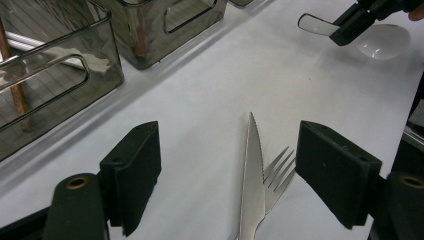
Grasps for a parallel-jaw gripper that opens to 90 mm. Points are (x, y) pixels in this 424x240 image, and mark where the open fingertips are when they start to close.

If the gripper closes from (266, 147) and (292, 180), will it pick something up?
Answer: Yes

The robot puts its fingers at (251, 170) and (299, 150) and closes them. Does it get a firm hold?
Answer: Yes

